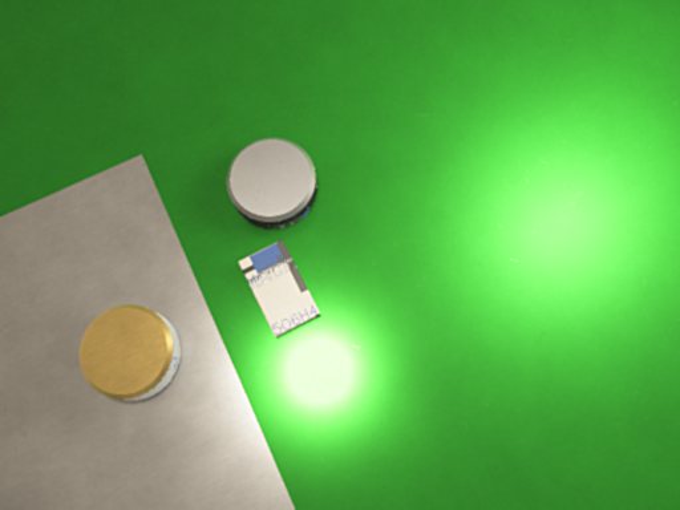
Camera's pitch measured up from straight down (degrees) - 14 degrees
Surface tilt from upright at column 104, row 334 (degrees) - 90 degrees
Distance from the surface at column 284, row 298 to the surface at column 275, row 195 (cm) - 10 cm
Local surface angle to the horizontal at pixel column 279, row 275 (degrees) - 0 degrees
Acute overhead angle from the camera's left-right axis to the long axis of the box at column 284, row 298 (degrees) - 63 degrees
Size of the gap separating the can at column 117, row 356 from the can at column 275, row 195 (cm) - 12 cm
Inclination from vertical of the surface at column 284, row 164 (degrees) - 90 degrees
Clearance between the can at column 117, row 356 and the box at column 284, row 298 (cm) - 8 cm
